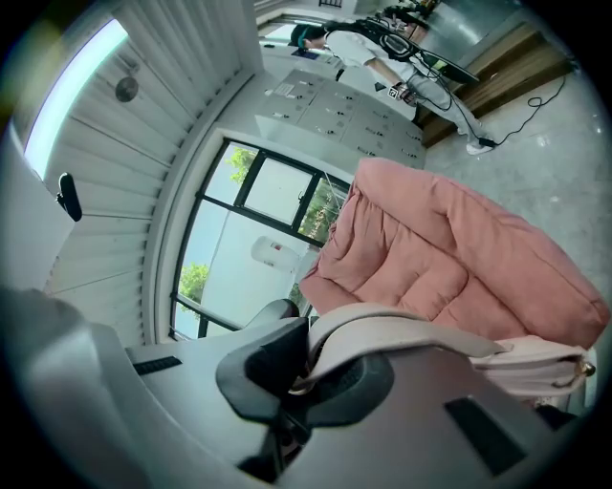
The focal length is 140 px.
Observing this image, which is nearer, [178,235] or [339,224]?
[339,224]

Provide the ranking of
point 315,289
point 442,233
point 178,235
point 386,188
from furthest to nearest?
point 178,235, point 315,289, point 386,188, point 442,233

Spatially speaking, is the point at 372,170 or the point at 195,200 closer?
the point at 372,170

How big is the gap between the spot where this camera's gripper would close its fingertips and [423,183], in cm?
42.4

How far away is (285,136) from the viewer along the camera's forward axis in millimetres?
1381

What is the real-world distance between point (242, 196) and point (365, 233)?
189.0 cm

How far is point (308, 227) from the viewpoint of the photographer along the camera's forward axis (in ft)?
6.73

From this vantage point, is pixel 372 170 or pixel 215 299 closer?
pixel 372 170

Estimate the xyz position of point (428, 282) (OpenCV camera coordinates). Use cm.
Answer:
(41.3, 12.1, 41.7)

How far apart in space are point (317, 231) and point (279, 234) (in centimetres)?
54.8

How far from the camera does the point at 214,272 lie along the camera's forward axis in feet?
6.30

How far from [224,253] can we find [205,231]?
45.6 centimetres

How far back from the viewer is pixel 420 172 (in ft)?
1.03

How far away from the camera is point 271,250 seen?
1.42 m

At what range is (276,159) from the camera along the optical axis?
1861 mm

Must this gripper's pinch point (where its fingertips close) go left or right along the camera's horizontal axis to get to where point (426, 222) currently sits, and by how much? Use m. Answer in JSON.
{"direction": "right", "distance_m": 0.340}

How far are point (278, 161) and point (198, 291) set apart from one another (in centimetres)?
235.1

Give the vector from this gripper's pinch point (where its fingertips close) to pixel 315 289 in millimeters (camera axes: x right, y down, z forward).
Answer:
(28, 141, 542)

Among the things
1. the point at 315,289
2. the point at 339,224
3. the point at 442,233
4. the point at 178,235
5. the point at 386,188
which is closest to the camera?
the point at 442,233

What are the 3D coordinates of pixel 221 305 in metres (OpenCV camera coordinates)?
(-1.389, 0.898, 1.965)

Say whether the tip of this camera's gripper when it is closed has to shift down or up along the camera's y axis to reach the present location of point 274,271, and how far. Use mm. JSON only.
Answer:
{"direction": "down", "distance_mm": 289}

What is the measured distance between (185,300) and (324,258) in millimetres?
2607

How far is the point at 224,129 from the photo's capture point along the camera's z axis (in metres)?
1.51

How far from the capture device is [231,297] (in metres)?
1.97

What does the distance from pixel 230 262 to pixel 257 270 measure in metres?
0.42

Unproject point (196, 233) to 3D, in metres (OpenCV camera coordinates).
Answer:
(-1.722, -0.213, 1.856)

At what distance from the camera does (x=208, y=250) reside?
189.4 cm
